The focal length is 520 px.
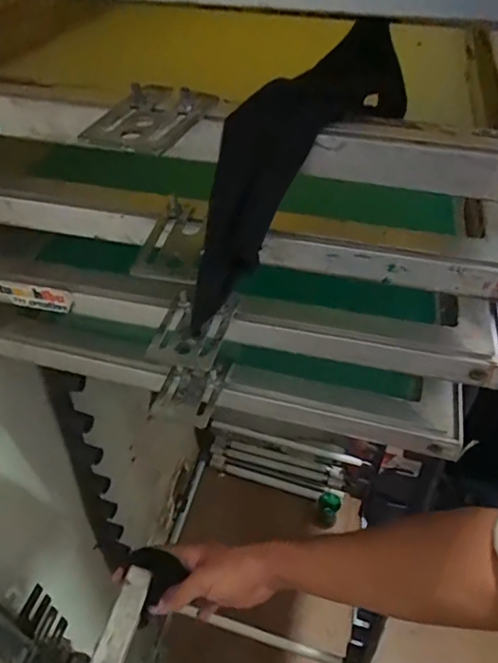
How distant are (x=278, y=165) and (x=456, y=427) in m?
0.27

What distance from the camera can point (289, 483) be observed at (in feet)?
5.15

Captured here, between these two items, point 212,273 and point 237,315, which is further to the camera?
point 237,315

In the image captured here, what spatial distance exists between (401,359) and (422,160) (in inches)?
6.52

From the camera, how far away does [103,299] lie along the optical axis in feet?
1.40

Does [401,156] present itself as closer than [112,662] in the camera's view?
Yes

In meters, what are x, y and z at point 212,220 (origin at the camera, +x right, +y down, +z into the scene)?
(-0.022, -0.066, 0.310)

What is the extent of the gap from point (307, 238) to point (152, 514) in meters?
1.24

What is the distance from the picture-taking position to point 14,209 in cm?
39.3

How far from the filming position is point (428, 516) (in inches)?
17.14

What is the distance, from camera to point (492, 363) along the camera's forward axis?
0.38 m

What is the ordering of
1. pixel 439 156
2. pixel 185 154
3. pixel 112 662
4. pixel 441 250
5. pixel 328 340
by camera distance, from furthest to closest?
pixel 112 662 → pixel 328 340 → pixel 441 250 → pixel 185 154 → pixel 439 156

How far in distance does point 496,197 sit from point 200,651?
122.8 centimetres

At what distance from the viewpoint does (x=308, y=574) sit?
467 mm

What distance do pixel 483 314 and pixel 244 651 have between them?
1.11 m

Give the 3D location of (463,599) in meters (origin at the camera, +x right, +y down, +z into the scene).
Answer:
(0.162, 0.203, 0.390)

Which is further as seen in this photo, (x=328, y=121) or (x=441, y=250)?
(x=441, y=250)

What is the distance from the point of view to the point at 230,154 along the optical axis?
0.971ft

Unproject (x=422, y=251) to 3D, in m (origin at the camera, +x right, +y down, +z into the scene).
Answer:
(0.114, -0.053, 0.342)

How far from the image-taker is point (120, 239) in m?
0.39

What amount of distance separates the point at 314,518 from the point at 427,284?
132.9 centimetres

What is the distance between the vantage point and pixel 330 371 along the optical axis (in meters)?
0.46

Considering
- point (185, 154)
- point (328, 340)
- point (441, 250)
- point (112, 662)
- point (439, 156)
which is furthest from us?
point (112, 662)
